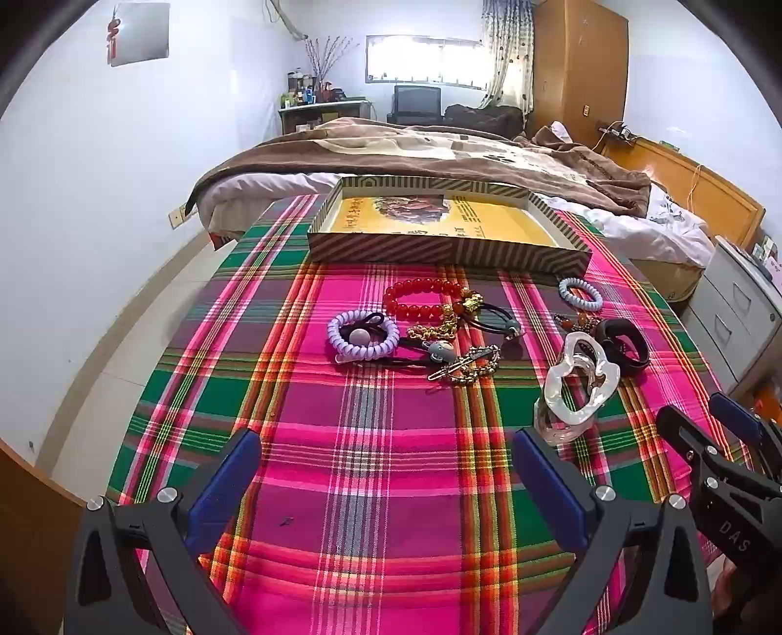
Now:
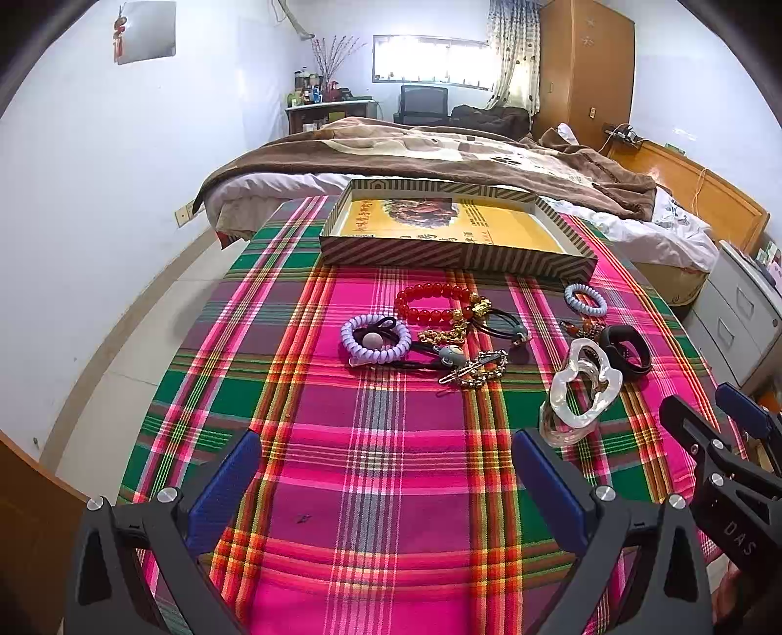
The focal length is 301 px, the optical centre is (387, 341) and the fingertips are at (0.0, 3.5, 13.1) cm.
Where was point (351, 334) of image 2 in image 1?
[337, 331]
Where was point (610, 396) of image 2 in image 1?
[608, 391]
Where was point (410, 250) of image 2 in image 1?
[400, 246]
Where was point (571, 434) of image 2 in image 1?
[567, 431]
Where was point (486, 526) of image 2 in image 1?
[478, 528]
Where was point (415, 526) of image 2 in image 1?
[404, 529]
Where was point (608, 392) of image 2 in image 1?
[605, 387]
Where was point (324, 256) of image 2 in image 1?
[312, 253]
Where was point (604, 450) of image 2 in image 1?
[603, 448]
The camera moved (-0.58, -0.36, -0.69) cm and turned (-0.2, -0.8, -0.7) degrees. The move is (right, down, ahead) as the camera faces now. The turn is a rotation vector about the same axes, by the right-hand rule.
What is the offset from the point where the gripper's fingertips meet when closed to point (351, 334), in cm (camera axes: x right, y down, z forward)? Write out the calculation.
In image 1: (337, 331)
Lens distortion: too large to triangulate
Depth by eye ≈ 22.7 cm
Right of the camera = (x − centre x) × depth ÷ focal length = (351 − 387) × 22.7 ÷ 301 = -2.7 cm
Down from the camera = (y − centre y) × depth ÷ focal length = (334 − 341) × 22.7 ÷ 301 = -0.5 cm
Offset = (right, down, depth) − fingertips = (-2.7, -0.5, 22.7) − (0.0, 3.5, 13.1) = (-2.7, -4.0, 9.6) cm
Is that point where the fingertips would close? no
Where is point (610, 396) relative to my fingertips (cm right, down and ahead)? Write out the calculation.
In image 1: (608, 391)
Lens distortion: too large to triangulate
Depth by eye ≈ 15.1 cm
Right of the camera ≈ 14.2 cm
Down from the camera ≈ 3.5 cm
Offset = (right, down, depth) − fingertips = (14.2, 3.5, 15.1) − (0.0, 3.5, 13.1) = (14.2, 0.0, 2.0) cm
Is that point where the fingertips would close? no
